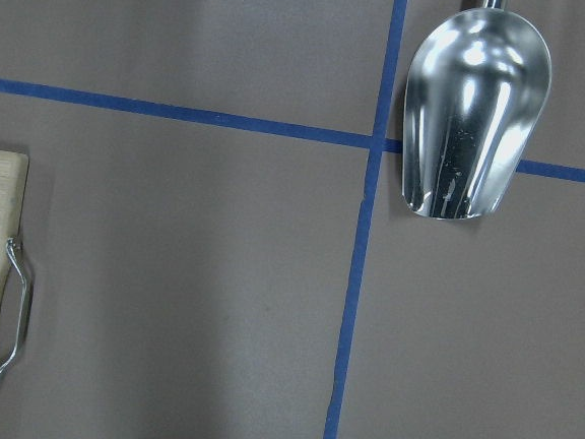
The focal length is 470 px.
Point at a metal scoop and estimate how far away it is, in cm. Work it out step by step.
Position in the image: (479, 72)
Opposite edges: (413, 58), (538, 114)
Size in pixels = sqrt((538 - 413)**2 + (114 - 58)**2) = 137 px
Real size ~ 9.5 cm
Depth = focal length * real size / size in pixels = 470 * 9.5 / 137 = 32.6 cm
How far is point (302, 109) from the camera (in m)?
0.361
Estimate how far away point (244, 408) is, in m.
0.363
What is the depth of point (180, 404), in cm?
36.3
